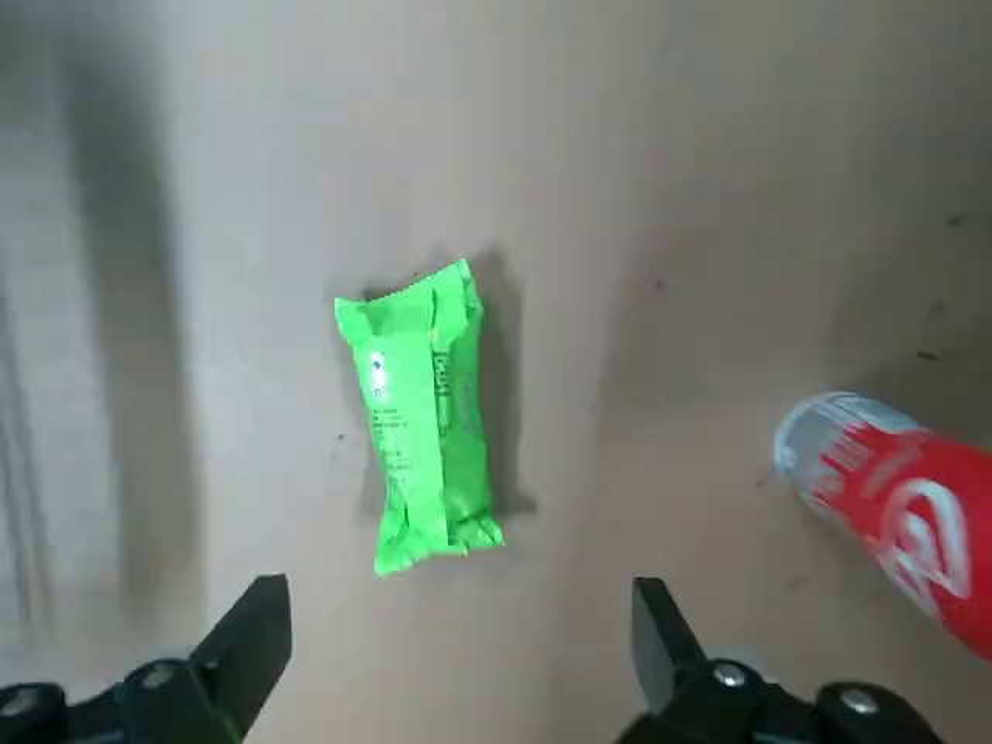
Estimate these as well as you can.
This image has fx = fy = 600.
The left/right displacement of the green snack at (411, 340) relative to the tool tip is 25 millimeters to the left.
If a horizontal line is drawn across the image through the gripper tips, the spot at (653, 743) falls below it.
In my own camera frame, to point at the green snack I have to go up.
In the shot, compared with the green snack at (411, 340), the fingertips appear lower.
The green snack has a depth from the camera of 229 millimeters.
